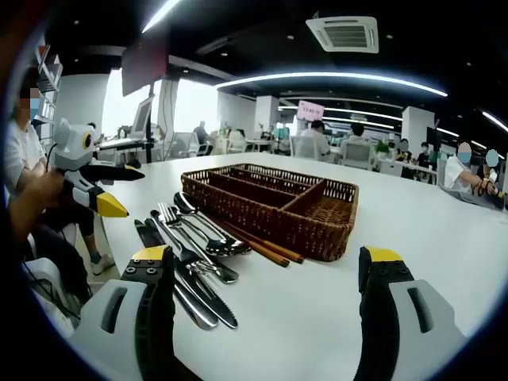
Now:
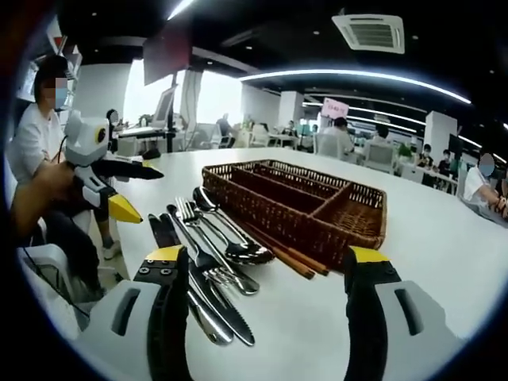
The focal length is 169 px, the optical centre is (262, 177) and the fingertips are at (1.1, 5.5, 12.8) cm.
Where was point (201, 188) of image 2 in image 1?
[181, 193]
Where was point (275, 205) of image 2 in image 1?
[248, 204]
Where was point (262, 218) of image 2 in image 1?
[238, 216]
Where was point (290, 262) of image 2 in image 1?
[266, 253]
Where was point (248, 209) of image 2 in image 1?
[225, 209]
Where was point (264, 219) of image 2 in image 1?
[240, 217]
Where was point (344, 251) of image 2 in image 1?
[316, 240]
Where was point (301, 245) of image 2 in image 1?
[275, 238]
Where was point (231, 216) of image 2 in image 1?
[210, 217]
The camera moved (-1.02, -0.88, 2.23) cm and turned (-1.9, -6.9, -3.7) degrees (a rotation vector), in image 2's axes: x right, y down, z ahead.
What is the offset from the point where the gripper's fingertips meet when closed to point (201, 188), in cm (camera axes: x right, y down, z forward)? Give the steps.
Match in image 1: (181, 193)
Lens distortion: small
Corrected for the turn = (181, 193) rotated by (1.9, 6.9, 3.7) degrees = (204, 182)
Disparity in y = 182 − 188 = -6 px, too small to triangulate
Depth ≈ 30.3 cm
Right of the camera ≈ -11.5 cm
Down from the camera ≈ 2.1 cm
From the fingertips = (right, down, depth) − fingertips = (-11.5, 2.1, 30.3) − (1.1, 5.5, 12.8) = (-12.6, -3.4, 17.5) cm
If I closed now, would that point be between the fingertips? no
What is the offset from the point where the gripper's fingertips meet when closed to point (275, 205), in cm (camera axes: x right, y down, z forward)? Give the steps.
Match in image 1: (248, 204)
Lens distortion: small
Corrected for the turn = (248, 204) rotated by (1.9, 6.9, 3.7) degrees = (267, 198)
Disparity in x = 267 − 275 = -8 px, too small to triangulate
Depth ≈ 22.4 cm
Right of the camera ≈ 1.7 cm
Down from the camera ≈ 3.9 cm
From the fingertips = (right, down, depth) − fingertips = (1.7, 3.9, 22.4) − (1.1, 5.5, 12.8) = (0.6, -1.6, 9.6) cm
If I closed now, would that point be between the fingertips? no
